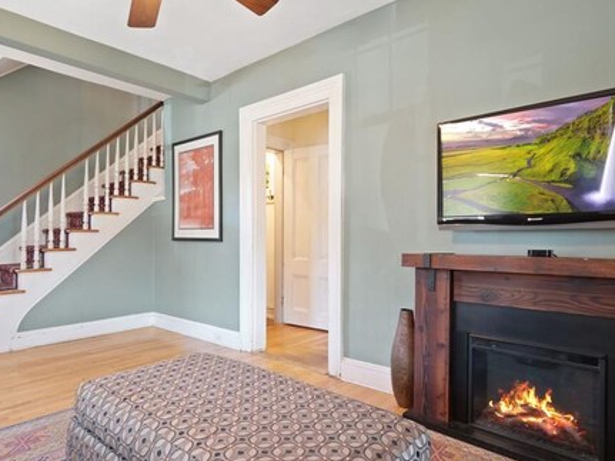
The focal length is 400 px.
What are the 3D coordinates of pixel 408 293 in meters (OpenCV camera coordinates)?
(0.68, 0.43, 2.79)

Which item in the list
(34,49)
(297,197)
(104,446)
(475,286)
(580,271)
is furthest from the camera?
(297,197)

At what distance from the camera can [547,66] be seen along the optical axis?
230cm

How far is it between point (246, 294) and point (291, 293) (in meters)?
1.27

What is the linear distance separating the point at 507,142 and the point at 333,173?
50.2 inches

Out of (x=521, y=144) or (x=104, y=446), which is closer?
(x=104, y=446)

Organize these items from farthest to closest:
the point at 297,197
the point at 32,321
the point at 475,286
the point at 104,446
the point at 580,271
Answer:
1. the point at 297,197
2. the point at 32,321
3. the point at 475,286
4. the point at 580,271
5. the point at 104,446

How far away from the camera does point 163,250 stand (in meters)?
4.82

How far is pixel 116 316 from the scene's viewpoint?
4.58 m

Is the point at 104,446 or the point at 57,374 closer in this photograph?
the point at 104,446

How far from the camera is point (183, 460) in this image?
1214 mm

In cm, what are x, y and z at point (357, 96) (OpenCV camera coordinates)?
(36, -101, 307)

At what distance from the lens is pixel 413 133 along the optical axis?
278 cm

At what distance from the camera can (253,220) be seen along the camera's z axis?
3.84m

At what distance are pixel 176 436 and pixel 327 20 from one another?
2983 millimetres

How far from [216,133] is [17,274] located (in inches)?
96.9

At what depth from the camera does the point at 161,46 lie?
135 inches

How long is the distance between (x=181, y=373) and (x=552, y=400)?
184 centimetres

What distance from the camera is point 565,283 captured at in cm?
201

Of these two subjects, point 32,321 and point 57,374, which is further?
point 32,321

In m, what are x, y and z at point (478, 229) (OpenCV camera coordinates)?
(1.00, -0.01, 2.44)

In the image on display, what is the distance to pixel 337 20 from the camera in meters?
3.12

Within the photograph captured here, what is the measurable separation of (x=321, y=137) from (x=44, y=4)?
2970mm
